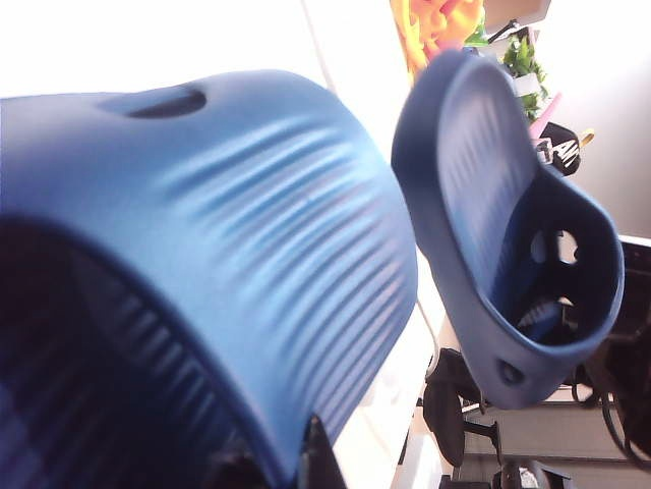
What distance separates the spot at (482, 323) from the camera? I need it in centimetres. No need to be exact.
25 centimetres

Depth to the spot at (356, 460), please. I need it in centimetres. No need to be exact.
34 centimetres

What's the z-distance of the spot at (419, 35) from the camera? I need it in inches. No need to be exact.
29 inches

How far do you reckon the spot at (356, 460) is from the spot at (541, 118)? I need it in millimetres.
1322 millimetres

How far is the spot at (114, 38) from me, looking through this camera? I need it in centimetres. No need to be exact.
17 centimetres

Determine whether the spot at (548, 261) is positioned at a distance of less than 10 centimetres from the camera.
No

